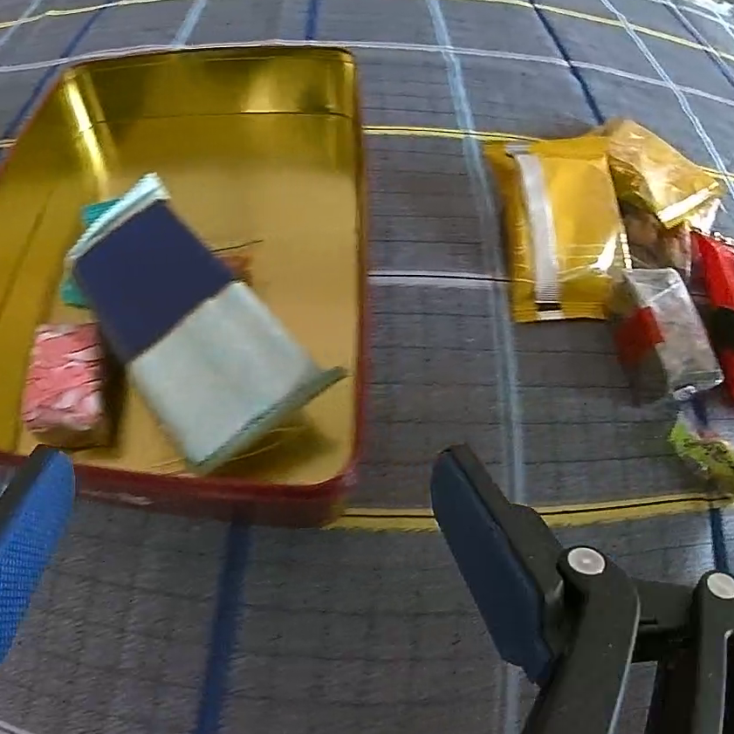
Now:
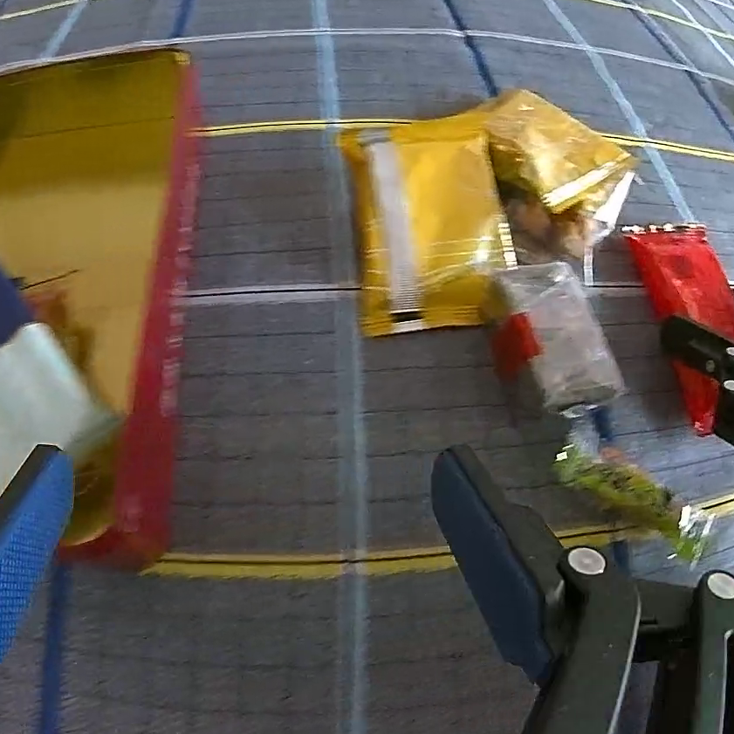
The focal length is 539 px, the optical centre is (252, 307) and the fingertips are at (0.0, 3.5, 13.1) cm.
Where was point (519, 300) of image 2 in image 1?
[644, 297]
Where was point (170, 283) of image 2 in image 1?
[362, 258]
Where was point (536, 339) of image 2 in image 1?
[659, 329]
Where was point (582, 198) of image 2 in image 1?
[684, 218]
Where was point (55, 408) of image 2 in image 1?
[272, 361]
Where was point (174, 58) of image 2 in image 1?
[340, 58]
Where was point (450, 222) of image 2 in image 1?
[582, 229]
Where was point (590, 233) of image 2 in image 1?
[688, 248]
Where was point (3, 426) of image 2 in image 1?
[210, 377]
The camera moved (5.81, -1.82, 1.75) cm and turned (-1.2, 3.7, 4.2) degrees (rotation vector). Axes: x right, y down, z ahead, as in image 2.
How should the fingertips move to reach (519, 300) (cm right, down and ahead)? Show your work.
Same point in image 1: (644, 297)
Lens distortion: too large to triangulate
Estimated depth ≈ 18.1 cm
Right of the camera ≈ 9.8 cm
Down from the camera ≈ -0.3 cm
Offset = (right, down, depth) - fingertips = (9.8, -0.3, 18.1) - (0.0, 3.5, 13.1) = (9.8, -3.8, 5.0) cm
Would closing now pinch that exact spot? no
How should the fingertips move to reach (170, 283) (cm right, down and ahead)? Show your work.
Same point in image 1: (362, 258)
Lens distortion: small
Without the rotation = (362, 258) rotated by (1.2, -3.7, -4.2) degrees = (322, 241)
Disparity in x = 322 - 170 = 152 px
Pixels from centre = 322 - 252 = 70 px
Depth = (focal length * move right - pixels from centre * move ahead) / disparity = (539 * 5.81 - 70 * 1.75) / 152 = (3131.59 - 122.5) / 152 = 3009.09 / 152 = 19.8 cm
Right of the camera = (x - centre x) * depth / focal length = (170 - 252) * 19.8 / 539 = -3.0 cm
Down from the camera = (y - centre y) * depth / focal length = (283 - 307) * 19.8 / 539 = -0.9 cm
Offset = (right, down, depth) - fingertips = (-3.0, -0.9, 19.8) - (0.0, 3.5, 13.1) = (-3.0, -4.4, 6.7) cm
Would closing now pinch that exact spot? no
